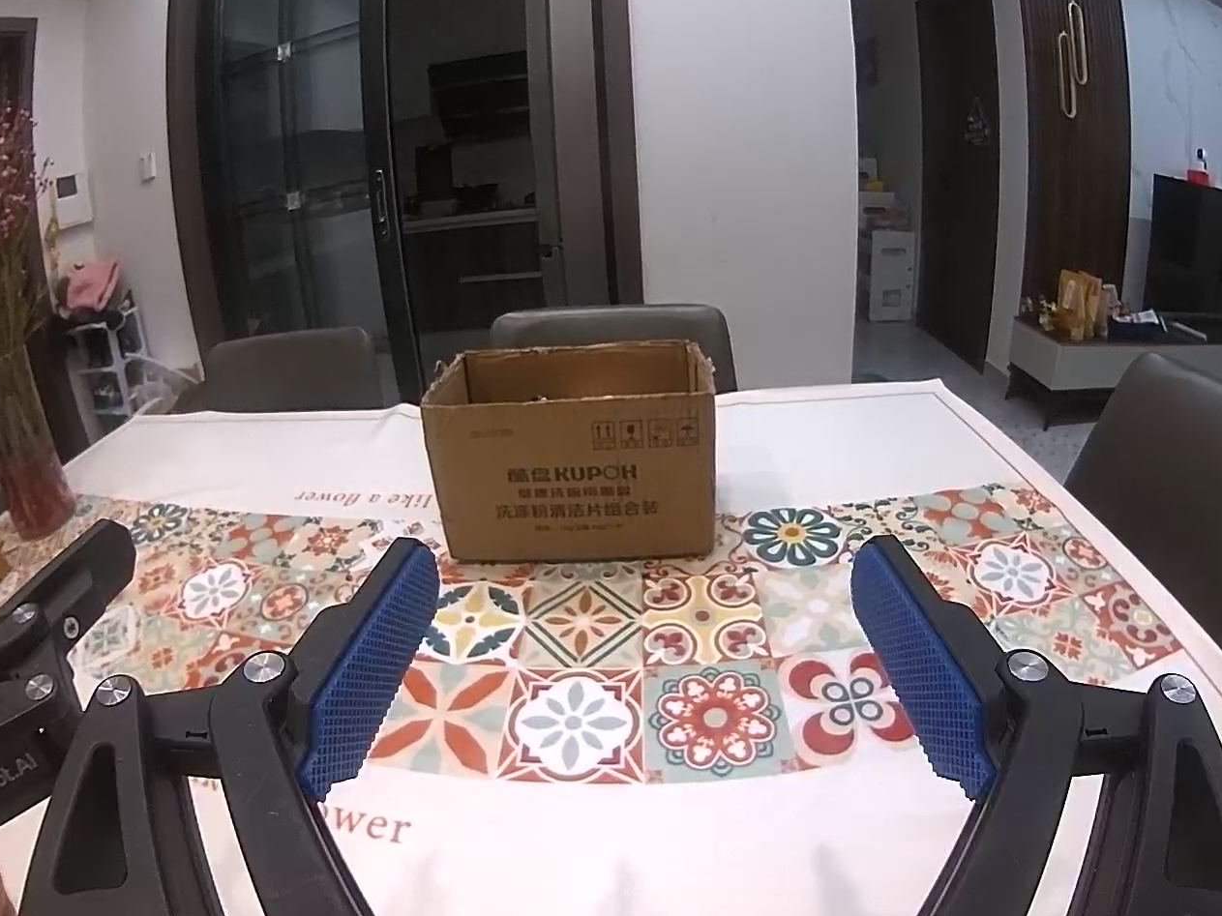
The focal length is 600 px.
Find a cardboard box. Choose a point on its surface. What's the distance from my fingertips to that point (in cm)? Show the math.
Where the fingertips would meet: at (648, 542), depth ≈ 12.9 cm
Cardboard box: at (583, 452), depth ≈ 45.7 cm
Ahead = object depth − fingertip depth = 45.7 − 12.9 = 32.8 cm
Right of the fingertips ≈ -4.7 cm
Down from the fingertips ≈ 2.0 cm
Total distance = √(ahead² + right² + down²) = √(32.8² + (-4.7)² + 2.0²) = 33.2 cm
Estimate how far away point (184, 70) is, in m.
1.364
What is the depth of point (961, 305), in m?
2.963
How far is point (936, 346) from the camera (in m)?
3.172
